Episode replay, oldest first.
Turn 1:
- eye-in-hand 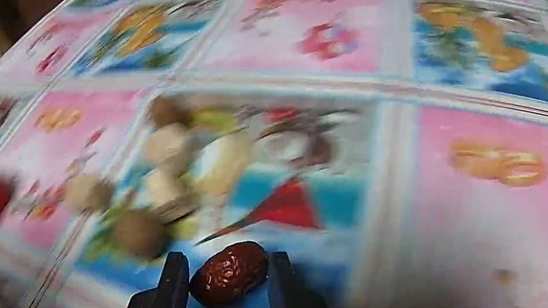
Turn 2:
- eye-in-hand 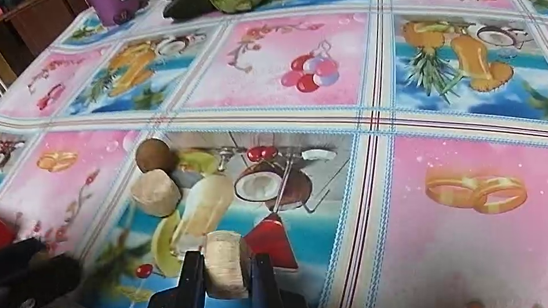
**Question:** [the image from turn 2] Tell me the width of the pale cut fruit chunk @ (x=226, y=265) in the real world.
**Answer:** 1.5cm

